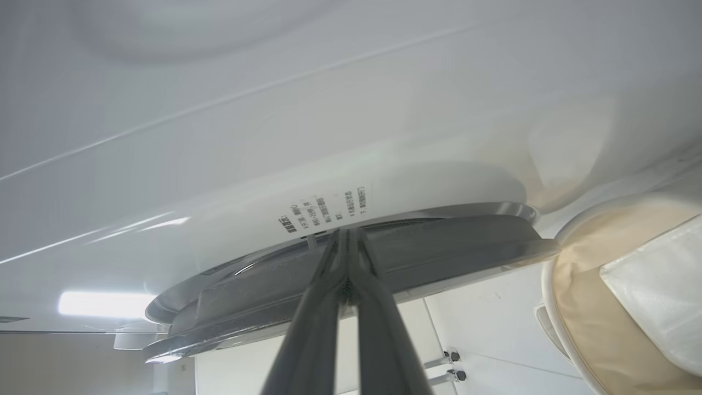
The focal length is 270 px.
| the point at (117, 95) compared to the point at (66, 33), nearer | point at (117, 95) |
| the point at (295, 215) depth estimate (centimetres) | 13.7 |
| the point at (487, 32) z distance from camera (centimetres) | 13.4 |
